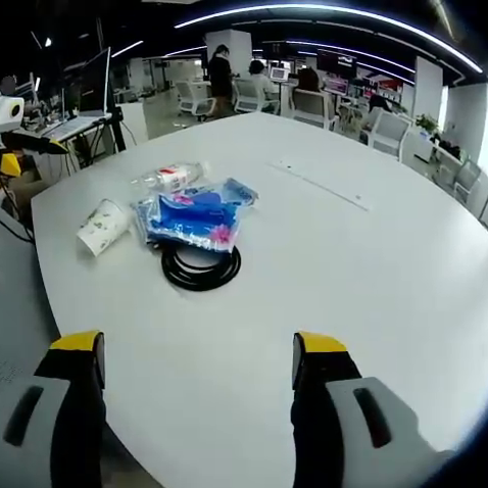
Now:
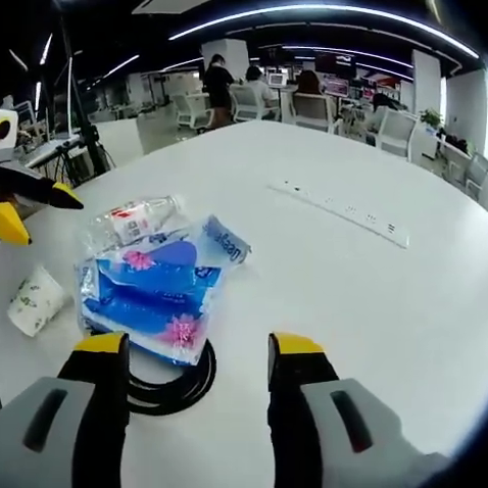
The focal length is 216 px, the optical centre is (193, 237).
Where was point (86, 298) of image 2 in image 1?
[151, 219]
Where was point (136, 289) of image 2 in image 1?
[190, 210]
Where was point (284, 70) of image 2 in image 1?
[286, 64]
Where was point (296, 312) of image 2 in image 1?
[288, 234]
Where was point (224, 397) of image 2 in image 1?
[248, 277]
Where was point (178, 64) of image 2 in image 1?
[180, 51]
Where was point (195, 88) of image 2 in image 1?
[196, 75]
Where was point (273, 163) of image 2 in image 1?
[271, 148]
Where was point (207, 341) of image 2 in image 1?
[235, 246]
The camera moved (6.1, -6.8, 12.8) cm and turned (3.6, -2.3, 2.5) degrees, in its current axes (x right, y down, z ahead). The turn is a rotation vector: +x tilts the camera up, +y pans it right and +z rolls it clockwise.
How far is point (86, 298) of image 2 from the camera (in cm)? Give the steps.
Match in image 1: (151, 219)
Lens distortion: too large to triangulate
Estimated depth ~ 20.2 cm
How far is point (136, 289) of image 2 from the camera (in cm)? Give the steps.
Match in image 1: (190, 210)
Lens distortion: small
Without the rotation = (190, 210) rotated by (-3.6, 2.3, -2.5) degrees = (198, 224)
Shift in y = 224 - 289 = -65 px
Pixels from centre = 224 - 237 = -13 px
Depth = (focal length * move down - pixels from centre * move ahead) / shift = (216 * (-6.8) - (-13) * 12.8) / (-65) = (-1468.8 - (-166.4)) / (-65) = -1302.4 / (-65) = 20.0 cm
